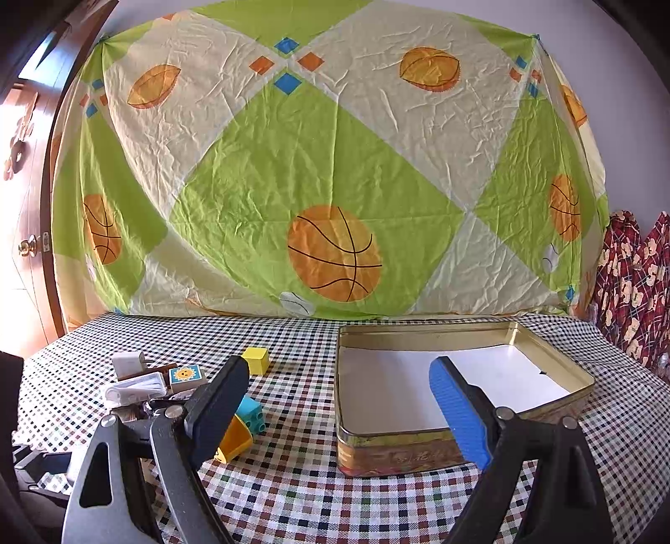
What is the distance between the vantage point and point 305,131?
0.360 meters

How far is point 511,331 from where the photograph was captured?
0.335 m

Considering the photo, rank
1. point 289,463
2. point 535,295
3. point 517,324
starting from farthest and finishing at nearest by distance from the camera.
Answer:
point 535,295 → point 517,324 → point 289,463

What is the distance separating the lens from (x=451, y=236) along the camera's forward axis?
1.364 ft

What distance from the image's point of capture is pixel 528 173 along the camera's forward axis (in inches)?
15.27

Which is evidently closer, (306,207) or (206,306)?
(306,207)

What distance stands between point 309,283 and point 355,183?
18.1cm

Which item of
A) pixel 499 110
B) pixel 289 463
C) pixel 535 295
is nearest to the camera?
pixel 289 463

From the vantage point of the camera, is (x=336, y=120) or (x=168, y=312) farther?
(x=168, y=312)

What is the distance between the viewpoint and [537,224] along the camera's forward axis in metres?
0.415

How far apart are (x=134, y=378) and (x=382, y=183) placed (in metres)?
0.450

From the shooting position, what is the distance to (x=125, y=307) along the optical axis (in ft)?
1.357

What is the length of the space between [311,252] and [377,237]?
0.358 ft

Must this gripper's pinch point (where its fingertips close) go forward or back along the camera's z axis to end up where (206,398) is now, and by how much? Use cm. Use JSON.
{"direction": "back", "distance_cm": 5.6}

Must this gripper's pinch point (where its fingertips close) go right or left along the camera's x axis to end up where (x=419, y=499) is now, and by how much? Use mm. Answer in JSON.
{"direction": "right", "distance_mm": 59}

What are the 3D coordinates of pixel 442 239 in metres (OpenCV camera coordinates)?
(0.181, -0.085, 0.416)

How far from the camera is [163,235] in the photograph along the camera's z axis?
41.0 centimetres

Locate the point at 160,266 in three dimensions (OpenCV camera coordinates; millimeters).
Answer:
(-347, -43, 417)

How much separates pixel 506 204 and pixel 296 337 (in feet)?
1.519

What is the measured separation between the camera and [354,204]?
15.56 inches

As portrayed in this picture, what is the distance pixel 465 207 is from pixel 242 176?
1.265 ft

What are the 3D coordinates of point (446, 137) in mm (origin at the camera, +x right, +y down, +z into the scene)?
(193, -269, 372)

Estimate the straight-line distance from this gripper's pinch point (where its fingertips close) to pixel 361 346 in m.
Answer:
0.221

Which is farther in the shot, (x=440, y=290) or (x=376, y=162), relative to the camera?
(x=440, y=290)

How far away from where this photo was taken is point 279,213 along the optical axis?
1.289 feet

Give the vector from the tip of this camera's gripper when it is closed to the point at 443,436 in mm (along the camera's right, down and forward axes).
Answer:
(73, 68, 20)

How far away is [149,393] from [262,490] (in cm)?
15.3
